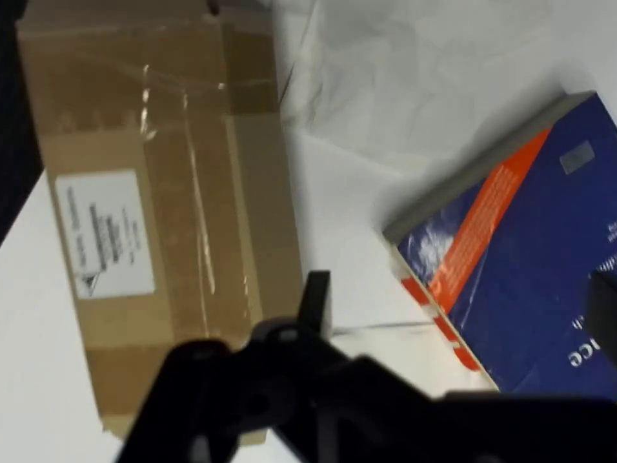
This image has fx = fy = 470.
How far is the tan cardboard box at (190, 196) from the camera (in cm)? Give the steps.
Real size ≈ 14.4 cm
Edges: (59, 221), (289, 179)
Size in the image = √((289 - 59)² + (221 - 179)²) = 234 px
Distance = focal length · real size / size in the image = 470 · 14.4 / 234 = 28.9 cm
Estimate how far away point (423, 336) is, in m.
0.39
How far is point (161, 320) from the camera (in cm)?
30.7
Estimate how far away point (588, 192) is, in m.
0.34
